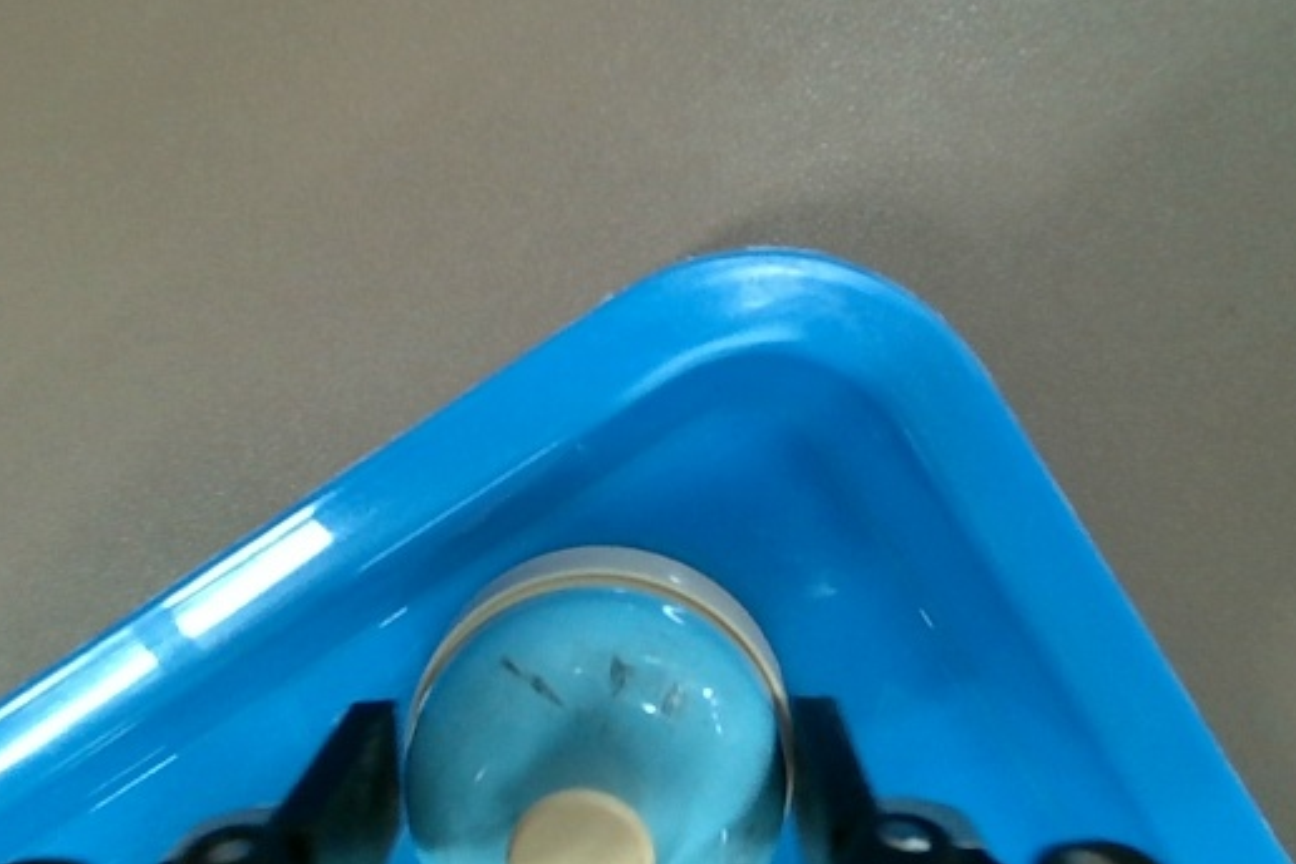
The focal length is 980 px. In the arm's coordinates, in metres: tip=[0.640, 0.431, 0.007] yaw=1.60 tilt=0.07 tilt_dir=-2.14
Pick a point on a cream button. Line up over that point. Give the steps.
Cream button: at (581, 860)
Spot straight below the gripper: (592, 739)
Error right in the picture ≈ 0.003 m
Error up in the picture ≈ 0.001 m
Picture right, in the arm's axes = (cos(yaw), sin(yaw)) = (cos(1.60), sin(1.60)) = (-0.029, 1.000)
Picture up, in the arm's axes = (-sin(yaw), cos(yaw)) = (-1.000, -0.029)
Move = error right × picture right + error up × picture up = 0.003 × (-0.029, 1.000) + 0.001 × (-1.000, -0.029) = (-0.001, 0.003) m
New position = tip + move = (0.640, 0.431) + (-0.001, 0.003) = (0.639, 0.434) m
Distance to move = √((-0.001)² + 0.003²) = 0.003 m
Lined up before moving (within 0.02 m)? 0.003 < 0.02, so yes
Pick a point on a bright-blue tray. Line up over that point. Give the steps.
Bright-blue tray: at (764, 418)
Spot straight below the gripper: (592, 739)
Error right in the picture ≈ 0.030 m
Error up in the picture ≈ 0.054 m
Picture right, in the arm's axes = (cos(yaw), sin(yaw)) = (cos(1.60), sin(1.60)) = (-0.029, 1.000)
Picture up, in the arm's axes = (-sin(yaw), cos(yaw)) = (-1.000, -0.029)
Move = error right × picture right + error up × picture up = 0.030 × (-0.029, 1.000) + 0.054 × (-1.000, -0.029) = (-0.055, 0.028) m
New position = tip + move = (0.640, 0.431) + (-0.055, 0.028) = (0.585, 0.459) m
Distance to move = √((-0.055)² + 0.028²) = 0.062 m
Lined up before moving (within 0.02 m)? 0.062 ≥ 0.02, so no
